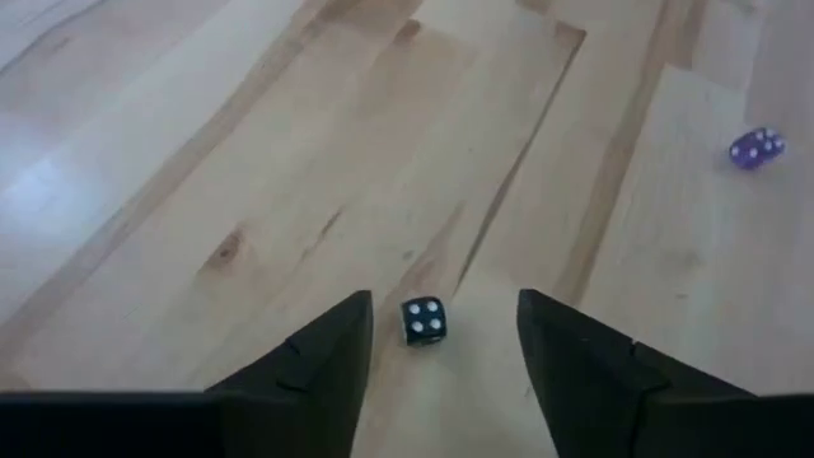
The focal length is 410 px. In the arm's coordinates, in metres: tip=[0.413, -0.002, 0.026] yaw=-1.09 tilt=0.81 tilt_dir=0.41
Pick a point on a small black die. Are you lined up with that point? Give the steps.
Small black die: pixel (426, 322)
Where the gripper would land, going straight down: (432, 333)
Offset right in the picture ≈ -0.001 m
Offset up in the picture ≈ 0.004 m
Picture right, in the arm's axes = (cos(yaw), sin(yaw)) = (cos(-1.09), sin(-1.09)) = (0.462, -0.887)
Picture up, in the arm's axes = (-sin(yaw), cos(yaw)) = (0.887, 0.462)
Move = offset right × picture right + offset up × picture up = -0.001 × (0.462, -0.887) + 0.004 × (0.887, 0.462) = (0.003, 0.003) m
New position = tip + move = (0.413, -0.002) + (0.003, 0.003) = (0.416, 0.001) m
Length of the move = √(0.003² + 0.003²) = 0.004 m
Lined up (within 0.02 m)? 0.004 < 0.02, so yes
